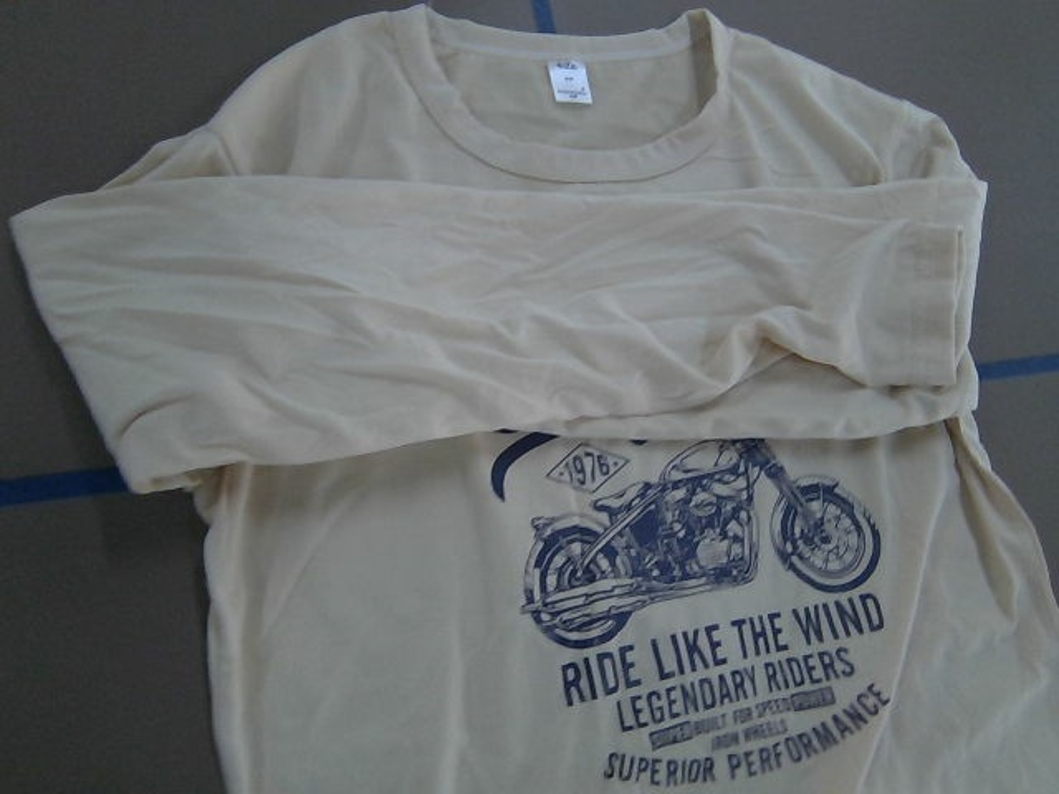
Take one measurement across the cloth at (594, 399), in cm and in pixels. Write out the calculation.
Real size ≈ 39.8 cm
Edges: (88, 399), (975, 399)
Apparent size = 975 - 88 = 887 px
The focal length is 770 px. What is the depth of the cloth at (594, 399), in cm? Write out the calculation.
Distance = focal length × real size / apparent size = 770 × 39.8 / 887 = 34.6 cm
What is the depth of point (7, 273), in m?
0.30
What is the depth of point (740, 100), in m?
0.42
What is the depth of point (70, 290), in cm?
30.4
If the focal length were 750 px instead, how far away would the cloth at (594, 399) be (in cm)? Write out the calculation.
Distance = focal length × real size / apparent size = 750 × 39.8 / 887 = 33.7 cm
